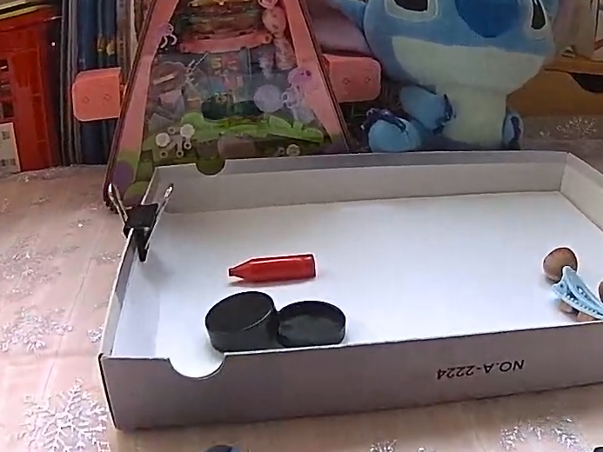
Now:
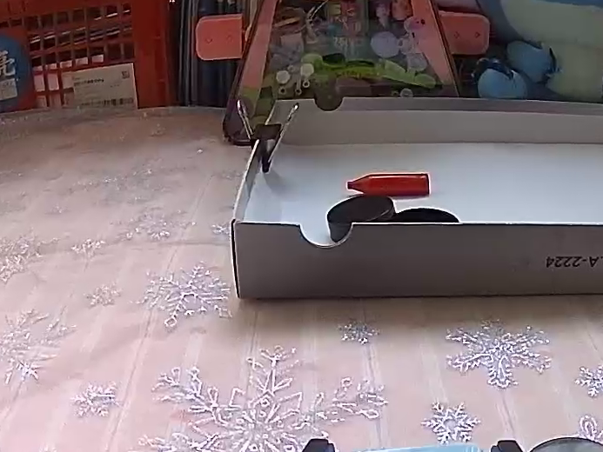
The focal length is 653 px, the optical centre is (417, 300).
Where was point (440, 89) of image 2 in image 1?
[329, 144]
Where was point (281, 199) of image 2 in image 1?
[160, 294]
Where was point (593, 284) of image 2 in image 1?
[490, 390]
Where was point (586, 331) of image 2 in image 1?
[483, 448]
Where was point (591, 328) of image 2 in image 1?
[487, 444]
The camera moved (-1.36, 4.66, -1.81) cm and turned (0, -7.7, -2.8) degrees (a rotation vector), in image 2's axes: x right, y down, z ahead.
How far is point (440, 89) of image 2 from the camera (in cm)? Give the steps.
In image 1: (329, 144)
Lens distortion: too large to triangulate
Estimated depth ~ 47.5 cm
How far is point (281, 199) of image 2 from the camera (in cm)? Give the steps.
In image 1: (160, 294)
Lens distortion: too large to triangulate
Estimated depth ~ 35.2 cm
